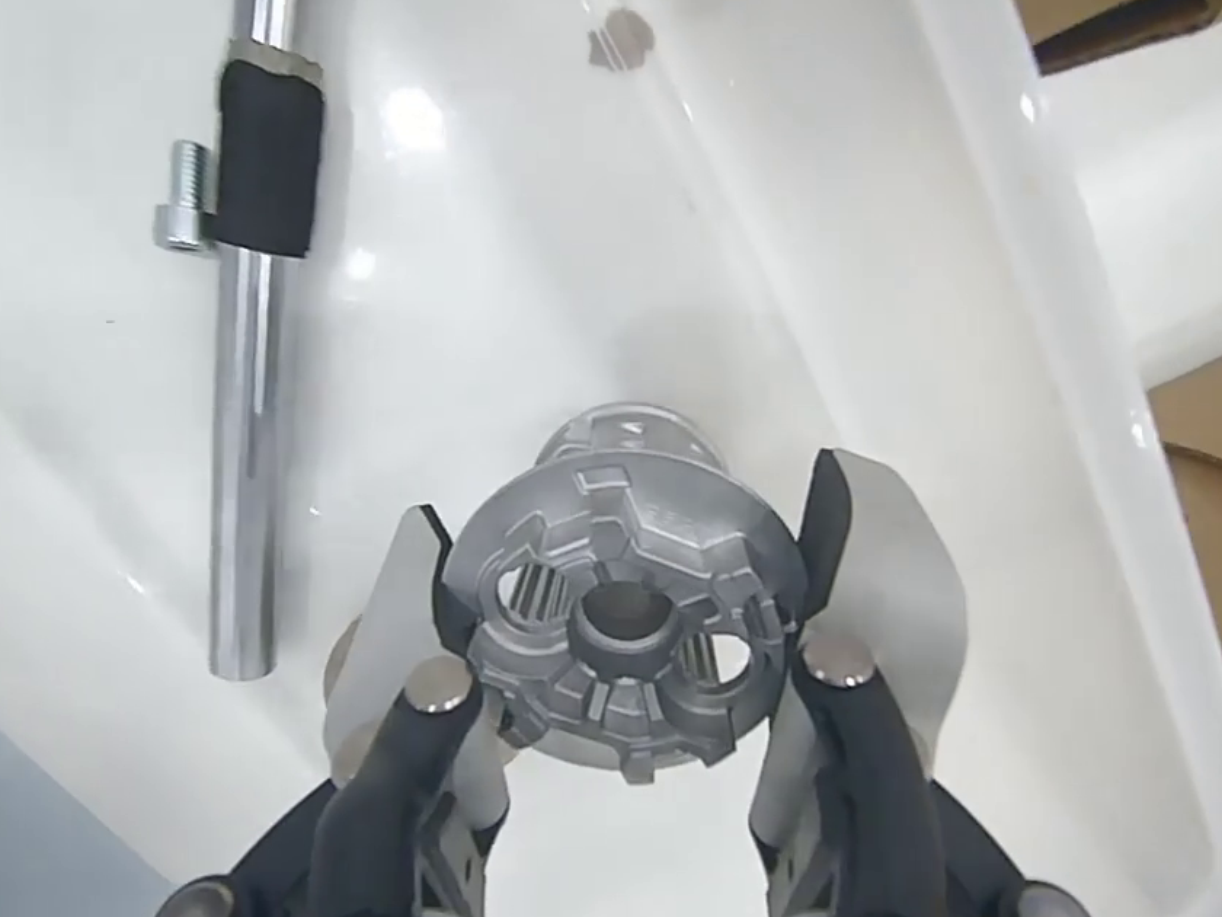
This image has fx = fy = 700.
How wide does the round cast-metal hub measure, in millimetres?
=> 53 mm
Say the depth of the round cast-metal hub. Give it in millimetres.
=> 111 mm
So how far away from us is the small nut in this picture, in millimetres?
=> 146 mm
Find the real distance, not the image one, between the long chrome rod at pixel (250, 364) and the small nut at pixel (619, 37). Give it in millimetres.
=> 108 mm
